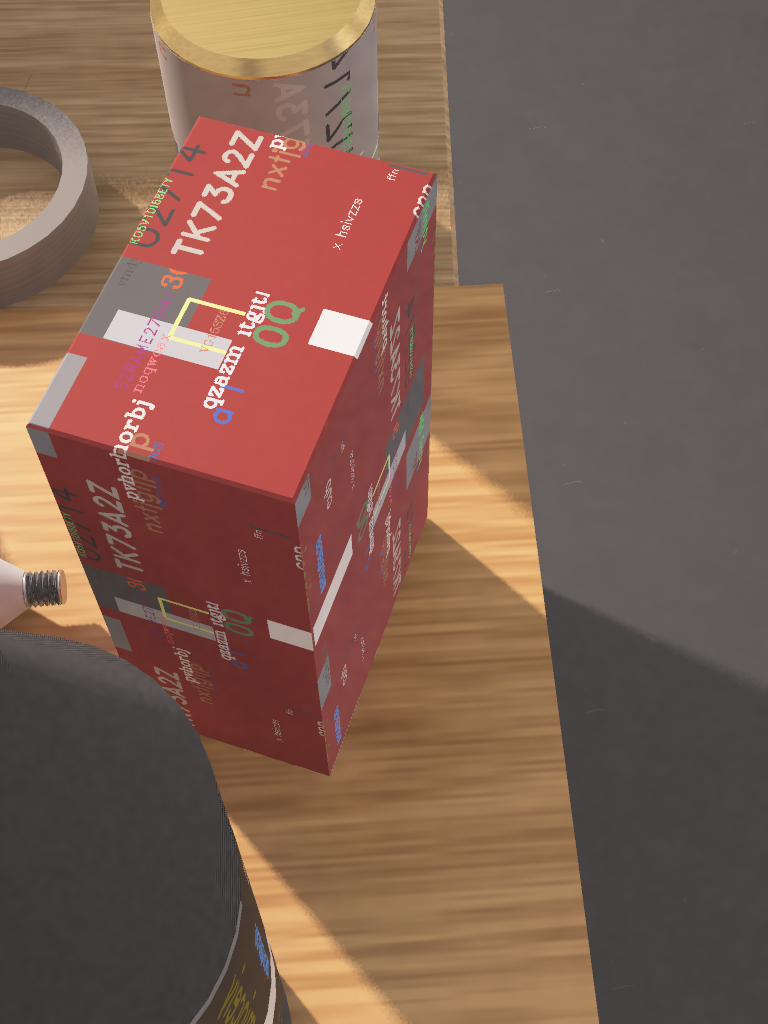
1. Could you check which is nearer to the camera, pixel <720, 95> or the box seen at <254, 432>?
Looks like the box seen at <254, 432>.
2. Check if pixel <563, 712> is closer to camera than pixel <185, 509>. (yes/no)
No
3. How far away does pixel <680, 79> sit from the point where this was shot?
Close to 1.82 m.
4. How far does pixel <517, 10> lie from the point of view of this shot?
Somewhere near 1.88 m.
